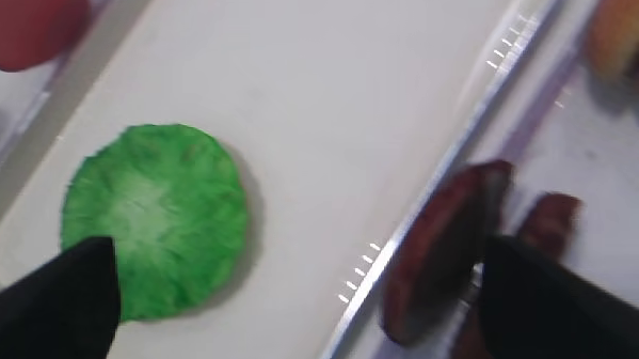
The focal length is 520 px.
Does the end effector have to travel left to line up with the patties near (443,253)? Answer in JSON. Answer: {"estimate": false}
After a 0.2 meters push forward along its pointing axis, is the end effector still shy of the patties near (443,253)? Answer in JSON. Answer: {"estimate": false}
